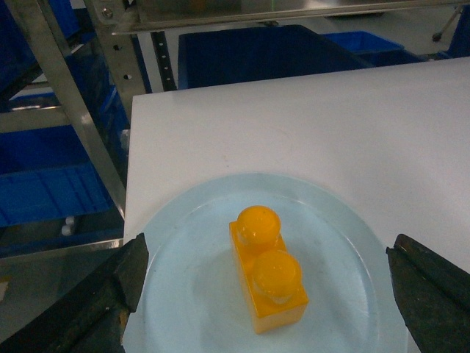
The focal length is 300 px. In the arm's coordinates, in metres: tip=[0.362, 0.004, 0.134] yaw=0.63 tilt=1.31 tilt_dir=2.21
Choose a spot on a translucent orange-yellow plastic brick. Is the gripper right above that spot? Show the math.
Translucent orange-yellow plastic brick: at (268, 268)
Spot straight below the gripper: (261, 329)
Error right in the image: about 0.005 m
Error up in the image: about 0.021 m
Image right, in the arm's axes = (cos(yaw), sin(yaw)) = (cos(0.63), sin(0.63)) = (0.808, 0.589)
Image up, in the arm's axes = (-sin(yaw), cos(yaw)) = (-0.589, 0.808)
Move = error right * image right + error up * image up = 0.005 * (0.808, 0.589) + 0.021 * (-0.589, 0.808) = (-0.008, 0.020) m
Target = tip + move = (0.362, 0.004) + (-0.008, 0.020) = (0.354, 0.024) m
Distance to move = sqrt((-0.008)^2 + 0.020^2) = 0.022 m
Lined up (within 0.02 m)? 0.022 >= 0.02, so no
